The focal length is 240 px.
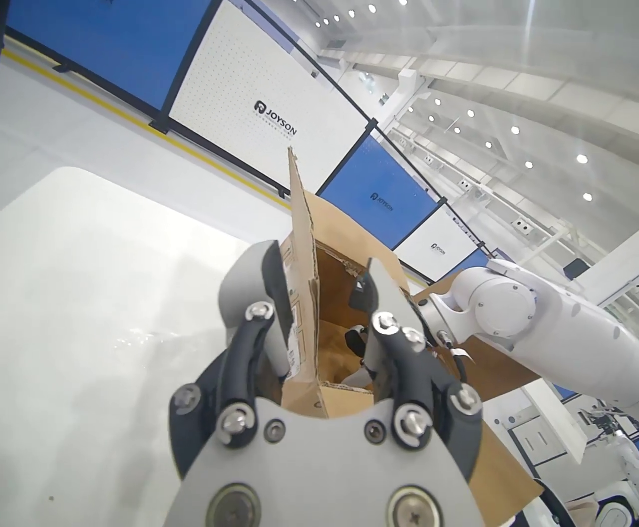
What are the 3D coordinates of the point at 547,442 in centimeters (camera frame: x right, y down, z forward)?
(206.6, 167.7, 198.7)

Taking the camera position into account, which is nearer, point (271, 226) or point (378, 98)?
point (271, 226)

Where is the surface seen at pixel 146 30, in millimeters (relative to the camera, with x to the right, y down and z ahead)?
(-1282, -1664, 1531)

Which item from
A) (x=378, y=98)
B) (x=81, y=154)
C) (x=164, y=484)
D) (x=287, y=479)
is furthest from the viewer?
(x=378, y=98)

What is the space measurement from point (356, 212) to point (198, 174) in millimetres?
1729

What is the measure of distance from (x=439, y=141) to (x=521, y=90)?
2405mm

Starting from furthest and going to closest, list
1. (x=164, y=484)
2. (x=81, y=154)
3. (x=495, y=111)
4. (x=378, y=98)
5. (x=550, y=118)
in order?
(x=378, y=98), (x=495, y=111), (x=550, y=118), (x=81, y=154), (x=164, y=484)

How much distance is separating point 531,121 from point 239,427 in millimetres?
7338

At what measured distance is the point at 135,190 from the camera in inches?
52.35

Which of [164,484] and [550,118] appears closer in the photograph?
[164,484]

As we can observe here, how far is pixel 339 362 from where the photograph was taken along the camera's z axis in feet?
1.483

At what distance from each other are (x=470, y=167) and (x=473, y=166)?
0.091m

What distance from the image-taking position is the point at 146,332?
28.0 cm

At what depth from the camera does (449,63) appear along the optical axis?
5.691 meters

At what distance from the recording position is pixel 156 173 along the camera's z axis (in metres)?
1.551

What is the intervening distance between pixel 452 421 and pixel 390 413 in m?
0.018

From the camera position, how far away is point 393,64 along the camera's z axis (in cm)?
653.2

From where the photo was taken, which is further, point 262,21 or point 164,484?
point 262,21

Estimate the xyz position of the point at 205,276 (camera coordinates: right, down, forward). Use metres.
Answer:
(-0.201, 0.022, 0.397)

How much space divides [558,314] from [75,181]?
0.700 meters

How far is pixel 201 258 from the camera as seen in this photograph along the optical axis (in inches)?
16.48

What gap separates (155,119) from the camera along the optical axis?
6.288 ft

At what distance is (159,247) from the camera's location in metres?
0.376
